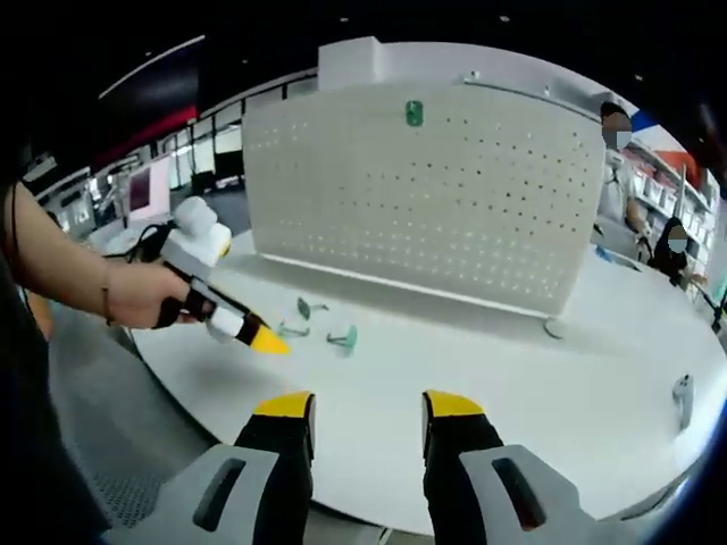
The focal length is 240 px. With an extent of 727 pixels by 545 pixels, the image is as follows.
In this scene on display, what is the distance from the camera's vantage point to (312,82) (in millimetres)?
2739

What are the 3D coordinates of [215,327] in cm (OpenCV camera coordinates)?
(-16.3, 4.9, 21.7)

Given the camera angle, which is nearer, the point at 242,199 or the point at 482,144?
the point at 482,144

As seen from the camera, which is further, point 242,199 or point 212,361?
point 242,199

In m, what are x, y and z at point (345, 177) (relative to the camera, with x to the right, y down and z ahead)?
(-0.039, -0.185, 0.400)

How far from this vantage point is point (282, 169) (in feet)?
1.441

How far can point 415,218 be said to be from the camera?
1.277ft

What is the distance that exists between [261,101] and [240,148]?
104.8cm

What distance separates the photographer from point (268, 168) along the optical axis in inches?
17.78

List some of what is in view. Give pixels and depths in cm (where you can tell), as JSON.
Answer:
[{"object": "grey hook", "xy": [682, 397]}, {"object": "plate", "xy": [420, 193], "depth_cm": 36.4}, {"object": "green hook", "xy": [414, 112], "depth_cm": 30.1}]

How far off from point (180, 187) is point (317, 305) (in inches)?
212.48

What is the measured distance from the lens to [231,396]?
23.7cm

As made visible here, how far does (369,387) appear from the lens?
26.6cm

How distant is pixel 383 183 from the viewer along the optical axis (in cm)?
38.0

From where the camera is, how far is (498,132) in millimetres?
267

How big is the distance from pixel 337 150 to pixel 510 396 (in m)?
0.464

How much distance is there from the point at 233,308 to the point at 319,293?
21.7cm

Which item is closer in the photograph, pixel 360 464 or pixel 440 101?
pixel 360 464
